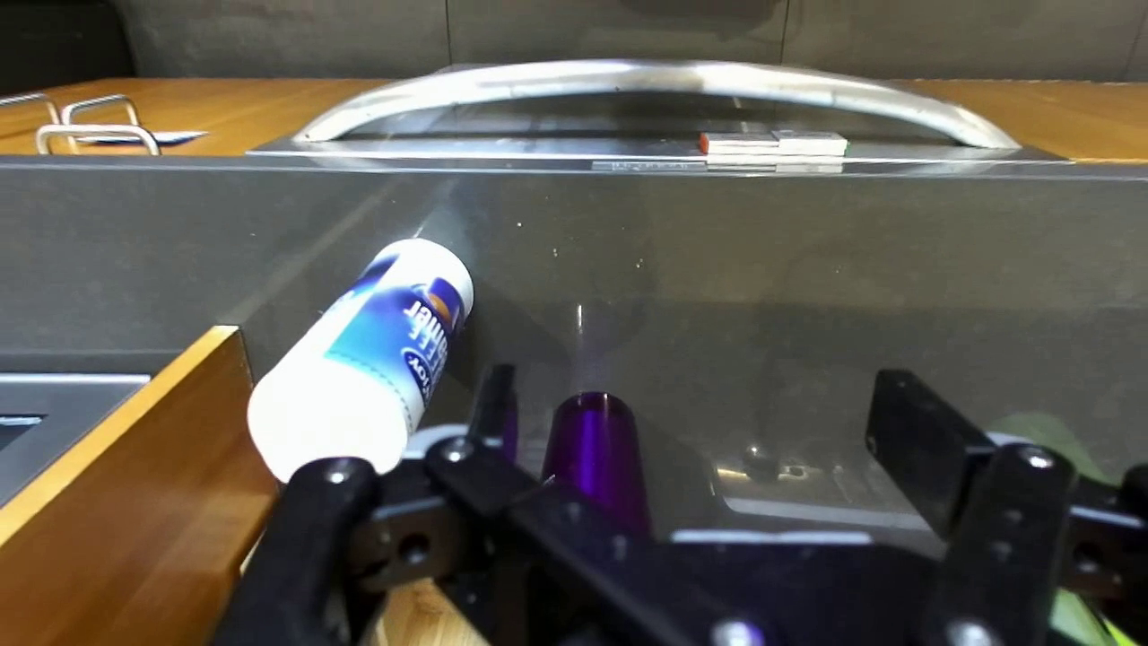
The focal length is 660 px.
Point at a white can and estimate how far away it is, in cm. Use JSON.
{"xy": [341, 397], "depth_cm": 30.7}
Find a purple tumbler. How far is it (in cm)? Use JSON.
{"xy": [592, 449], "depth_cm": 45.3}
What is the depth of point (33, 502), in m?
0.33
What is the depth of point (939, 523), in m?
0.13
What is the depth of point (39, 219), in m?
0.47
